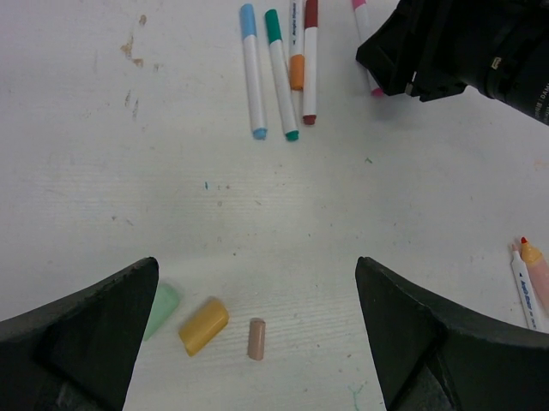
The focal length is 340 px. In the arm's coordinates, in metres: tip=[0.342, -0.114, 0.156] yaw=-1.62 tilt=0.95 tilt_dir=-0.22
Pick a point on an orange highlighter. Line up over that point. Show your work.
Orange highlighter: pixel (533, 265)
Where the gripper would land: (227, 250)
Gap right in the picture ≈ 0.336 m
Gap up in the picture ≈ -0.016 m
Picture right, in the arm's axes = (cos(yaw), sin(yaw)) = (cos(-1.62), sin(-1.62)) = (-0.049, -0.999)
Picture up, in the arm's axes = (-sin(yaw), cos(yaw)) = (0.999, -0.049)
Move = gap right * picture right + gap up * picture up = 0.336 * (-0.049, -0.999) + (-0.016) * (0.999, -0.049) = (-0.032, -0.335) m
Goal = tip + move = (0.342, -0.114) + (-0.032, -0.335) = (0.310, -0.449) m
Length of the move = sqrt((-0.032)^2 + (-0.335)^2) = 0.337 m
Already lined up (within 0.02 m)? 0.337 >= 0.02, so no
